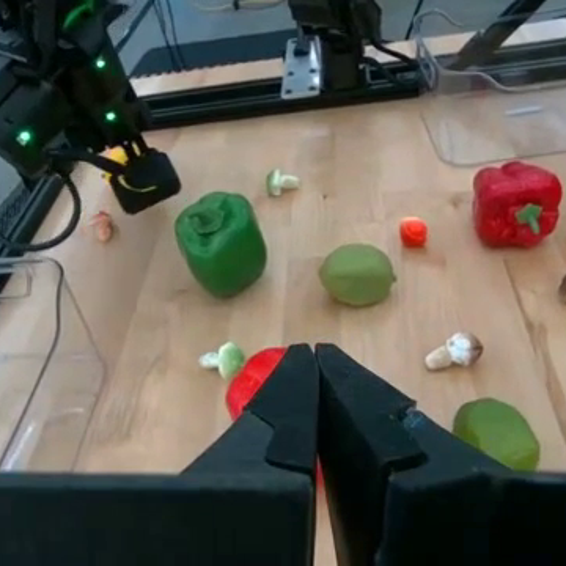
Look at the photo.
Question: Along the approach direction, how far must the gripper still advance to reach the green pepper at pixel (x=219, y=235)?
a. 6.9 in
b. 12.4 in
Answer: b.

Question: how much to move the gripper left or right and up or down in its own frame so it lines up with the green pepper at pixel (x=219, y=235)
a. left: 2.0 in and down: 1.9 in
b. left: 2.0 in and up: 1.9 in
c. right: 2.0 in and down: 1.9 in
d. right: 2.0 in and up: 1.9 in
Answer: a.

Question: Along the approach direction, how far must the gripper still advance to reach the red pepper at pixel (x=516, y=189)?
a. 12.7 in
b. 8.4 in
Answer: a.

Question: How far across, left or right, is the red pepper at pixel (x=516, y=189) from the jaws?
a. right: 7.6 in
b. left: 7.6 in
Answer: a.

